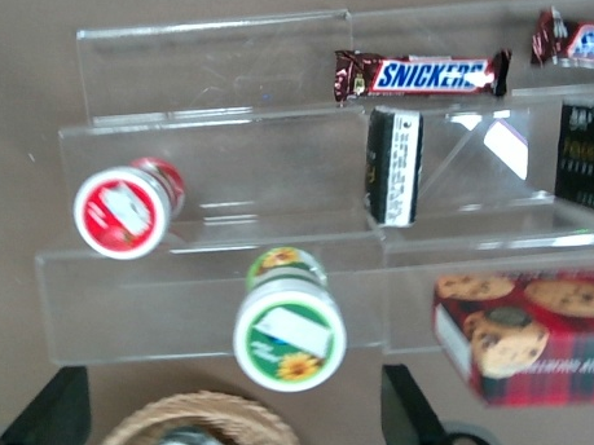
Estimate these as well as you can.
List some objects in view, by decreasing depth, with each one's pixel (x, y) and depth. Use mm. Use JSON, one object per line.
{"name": "Snickers candy bar", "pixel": [359, 75], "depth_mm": 410}
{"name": "small black box", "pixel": [395, 135], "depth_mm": 318}
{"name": "white red round container", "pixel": [124, 212], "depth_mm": 297}
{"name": "white green round container", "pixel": [289, 335], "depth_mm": 246}

